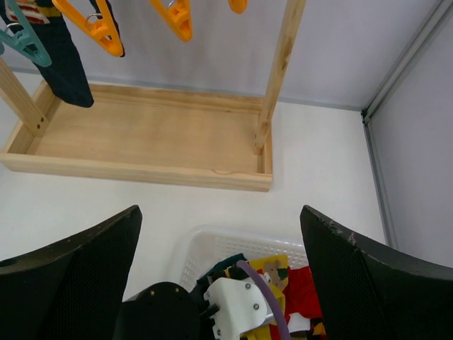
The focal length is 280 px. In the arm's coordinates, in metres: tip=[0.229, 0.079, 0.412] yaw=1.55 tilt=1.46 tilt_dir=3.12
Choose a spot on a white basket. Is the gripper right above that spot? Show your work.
White basket: pixel (208, 244)
Where the gripper would land: (211, 309)
Error right in the image ≈ -0.008 m
Error up in the image ≈ 0.091 m
Image right, in the arm's axes = (cos(yaw), sin(yaw)) = (cos(1.55), sin(1.55)) = (0.021, 1.000)
Image up, in the arm's axes = (-sin(yaw), cos(yaw)) = (-1.000, 0.021)
Move = error right · image right + error up · image up = -0.008 · (0.021, 1.000) + 0.091 · (-1.000, 0.021) = (-0.091, -0.006) m
New position = tip + move = (0.229, 0.079) + (-0.091, -0.006) = (0.138, 0.073) m
Length of the move = √((-0.091)² + (-0.006)²) = 0.091 m
Lined up (within 0.02 m)? 0.091 ≥ 0.02, so no
